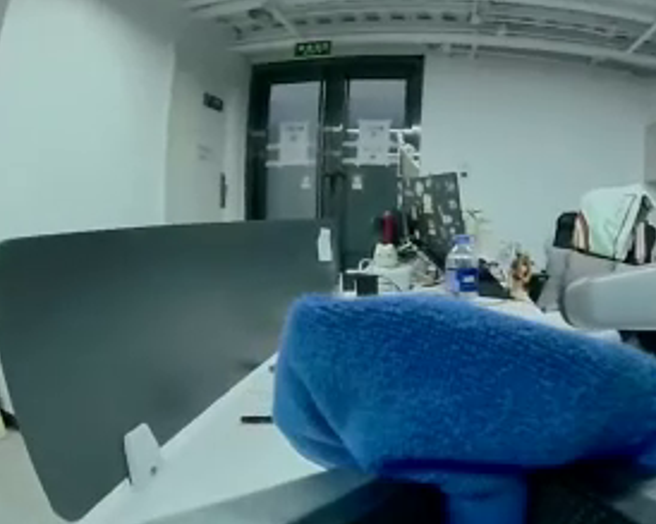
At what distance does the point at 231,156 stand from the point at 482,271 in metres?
3.223

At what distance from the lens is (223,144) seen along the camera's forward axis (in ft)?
12.026

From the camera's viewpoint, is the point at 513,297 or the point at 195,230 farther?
the point at 513,297

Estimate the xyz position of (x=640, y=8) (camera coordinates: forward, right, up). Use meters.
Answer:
(1.731, 2.138, 2.048)

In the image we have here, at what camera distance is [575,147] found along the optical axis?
2.884 metres

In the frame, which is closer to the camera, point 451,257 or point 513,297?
point 451,257

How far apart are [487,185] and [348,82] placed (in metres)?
1.833

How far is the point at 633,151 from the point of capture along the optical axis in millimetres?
2647

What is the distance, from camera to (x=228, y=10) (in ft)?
9.135

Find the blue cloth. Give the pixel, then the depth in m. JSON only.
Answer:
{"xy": [484, 400], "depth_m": 0.064}

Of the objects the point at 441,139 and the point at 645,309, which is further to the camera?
the point at 441,139

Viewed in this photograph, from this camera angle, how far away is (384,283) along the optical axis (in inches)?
46.59

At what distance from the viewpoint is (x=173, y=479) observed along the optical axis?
0.366 metres

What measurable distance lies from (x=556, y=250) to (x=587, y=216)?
0.896ft

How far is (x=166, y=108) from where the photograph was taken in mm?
2858

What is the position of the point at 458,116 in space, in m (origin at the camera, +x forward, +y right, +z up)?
(3.304, 1.204, 1.477)

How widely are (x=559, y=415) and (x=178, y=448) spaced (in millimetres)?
466

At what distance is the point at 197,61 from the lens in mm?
3123
